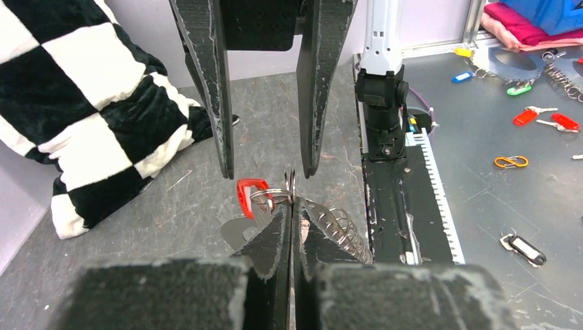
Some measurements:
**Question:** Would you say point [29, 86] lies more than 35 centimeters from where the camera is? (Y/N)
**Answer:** Y

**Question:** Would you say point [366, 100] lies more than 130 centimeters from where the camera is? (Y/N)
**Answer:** N

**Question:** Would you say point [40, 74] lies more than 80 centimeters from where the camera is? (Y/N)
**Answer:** N

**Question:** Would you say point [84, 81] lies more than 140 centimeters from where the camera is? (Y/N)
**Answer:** N

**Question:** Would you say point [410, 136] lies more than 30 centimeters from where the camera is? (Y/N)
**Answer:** Y

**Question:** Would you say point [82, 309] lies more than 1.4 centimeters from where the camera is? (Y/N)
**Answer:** Y

